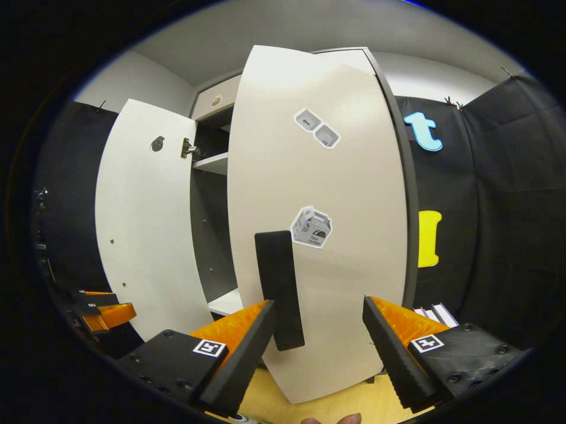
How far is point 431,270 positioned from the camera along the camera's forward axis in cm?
70.0

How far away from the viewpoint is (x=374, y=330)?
0.093 meters

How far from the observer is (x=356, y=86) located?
254mm

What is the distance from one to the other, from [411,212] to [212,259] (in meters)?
0.523

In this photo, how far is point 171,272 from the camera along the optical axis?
0.372 metres

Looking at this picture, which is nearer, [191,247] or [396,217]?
[396,217]

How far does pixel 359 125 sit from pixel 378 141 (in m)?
0.042

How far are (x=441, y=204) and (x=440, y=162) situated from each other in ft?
0.813

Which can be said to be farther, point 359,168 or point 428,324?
point 359,168

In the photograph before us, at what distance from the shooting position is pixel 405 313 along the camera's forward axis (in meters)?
0.088

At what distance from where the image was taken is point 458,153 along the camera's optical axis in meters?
0.635

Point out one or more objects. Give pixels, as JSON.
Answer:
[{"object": "black handle", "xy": [280, 289]}]

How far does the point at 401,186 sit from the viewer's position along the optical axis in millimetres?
246

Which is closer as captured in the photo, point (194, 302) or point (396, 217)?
point (396, 217)

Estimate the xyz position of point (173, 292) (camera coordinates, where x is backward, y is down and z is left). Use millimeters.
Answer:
(-359, 209, 270)

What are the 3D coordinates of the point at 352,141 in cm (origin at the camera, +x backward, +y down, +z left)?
(-25.3, -12.2, -10.0)

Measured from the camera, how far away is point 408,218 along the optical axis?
242 mm

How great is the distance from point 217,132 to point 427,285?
4.031ft
